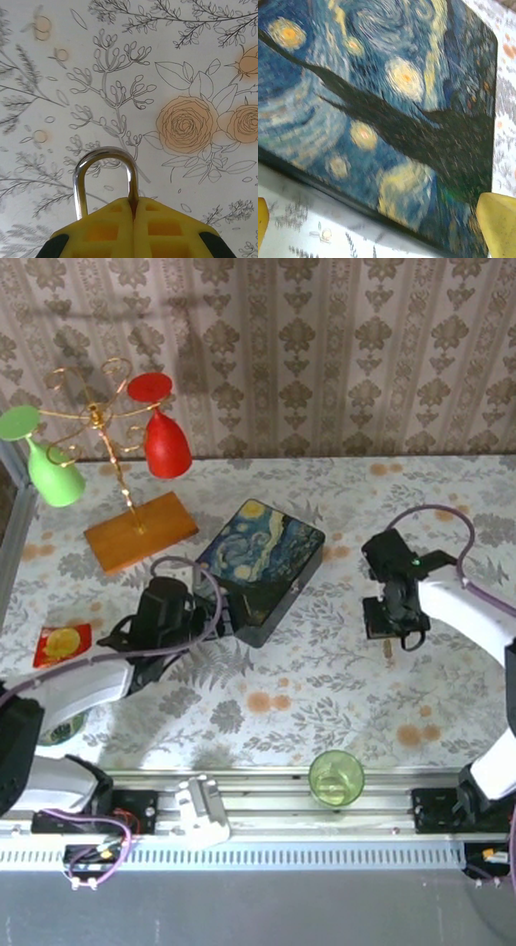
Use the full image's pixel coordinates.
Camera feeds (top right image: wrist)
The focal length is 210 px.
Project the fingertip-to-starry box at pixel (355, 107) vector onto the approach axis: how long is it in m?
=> 0.035m
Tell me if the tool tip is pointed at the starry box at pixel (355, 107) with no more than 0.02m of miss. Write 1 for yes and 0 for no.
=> 0
